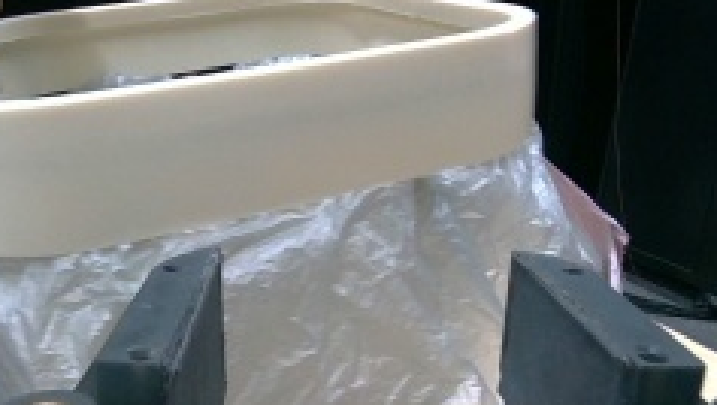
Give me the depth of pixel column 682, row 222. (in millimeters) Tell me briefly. Maybe 1771mm.
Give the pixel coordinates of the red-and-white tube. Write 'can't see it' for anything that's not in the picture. can't see it
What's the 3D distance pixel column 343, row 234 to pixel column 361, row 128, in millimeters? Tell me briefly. About 27mm.
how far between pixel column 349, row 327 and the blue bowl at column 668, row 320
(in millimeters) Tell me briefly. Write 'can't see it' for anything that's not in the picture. can't see it
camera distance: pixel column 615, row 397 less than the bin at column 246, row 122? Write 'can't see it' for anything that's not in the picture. Yep
